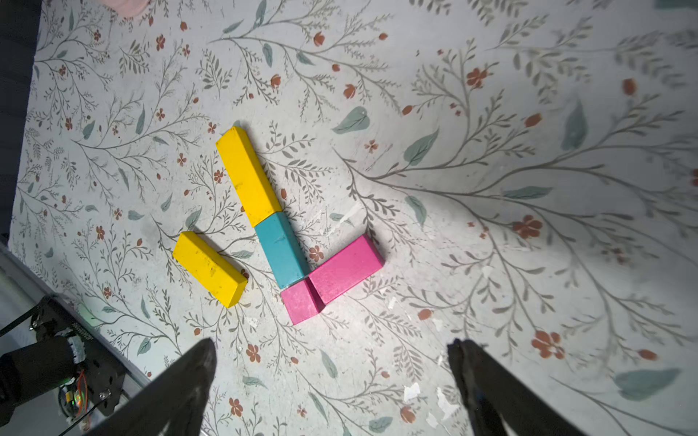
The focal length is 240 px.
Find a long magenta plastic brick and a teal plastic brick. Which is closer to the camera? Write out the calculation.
Long magenta plastic brick: at (350, 267), depth ≈ 20.2 cm
Teal plastic brick: at (284, 256), depth ≈ 22.3 cm
Comparison: 20.2 < 22.3
Closer: long magenta plastic brick
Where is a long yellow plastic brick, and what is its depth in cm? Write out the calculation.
Location: (224, 282)
Edges: (178, 239), (240, 297)
Size in pixels = √((240 - 178)² + (297 - 239)²) = 85 px
True size ≈ 9.3 cm
Distance from the camera = focal length · true size / size in pixels = 240 · 9.3 / 85 = 26.3 cm
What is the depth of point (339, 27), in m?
0.219
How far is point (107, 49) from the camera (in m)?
0.328
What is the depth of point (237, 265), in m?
0.259
